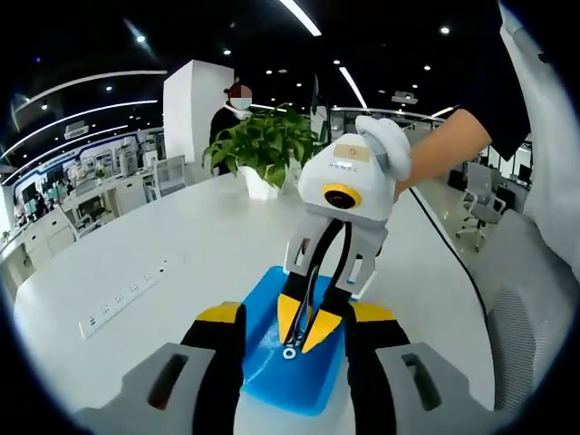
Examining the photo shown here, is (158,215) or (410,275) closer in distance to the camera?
(410,275)

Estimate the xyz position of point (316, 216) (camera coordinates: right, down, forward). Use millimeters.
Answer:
(22, -2, 176)

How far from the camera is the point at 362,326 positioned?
7.5cm

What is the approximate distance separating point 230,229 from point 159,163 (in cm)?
217.6

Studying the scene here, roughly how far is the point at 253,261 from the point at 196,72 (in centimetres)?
347.2

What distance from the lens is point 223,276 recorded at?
1.030 feet

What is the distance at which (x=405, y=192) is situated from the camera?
748 millimetres

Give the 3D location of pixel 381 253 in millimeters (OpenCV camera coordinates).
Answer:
(183, 72, 361)

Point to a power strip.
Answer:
(121,294)

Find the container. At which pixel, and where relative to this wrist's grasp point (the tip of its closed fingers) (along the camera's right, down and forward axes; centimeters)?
[272, 372], offset (-2.7, 11.0, 4.3)

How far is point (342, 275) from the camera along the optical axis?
0.15m

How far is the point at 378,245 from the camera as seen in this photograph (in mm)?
153

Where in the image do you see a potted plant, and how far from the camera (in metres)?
(263,149), 0.561 metres

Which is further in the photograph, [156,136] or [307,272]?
[156,136]

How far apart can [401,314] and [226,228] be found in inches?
17.37

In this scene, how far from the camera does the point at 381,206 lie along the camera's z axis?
0.13m

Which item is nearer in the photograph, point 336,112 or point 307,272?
point 307,272

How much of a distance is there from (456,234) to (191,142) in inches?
159.04

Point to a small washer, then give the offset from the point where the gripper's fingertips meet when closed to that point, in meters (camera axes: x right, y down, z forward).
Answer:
(291, 351), offset (-0.006, 0.095, 0.068)

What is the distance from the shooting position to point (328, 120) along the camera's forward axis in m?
1.77

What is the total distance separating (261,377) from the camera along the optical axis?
152 millimetres
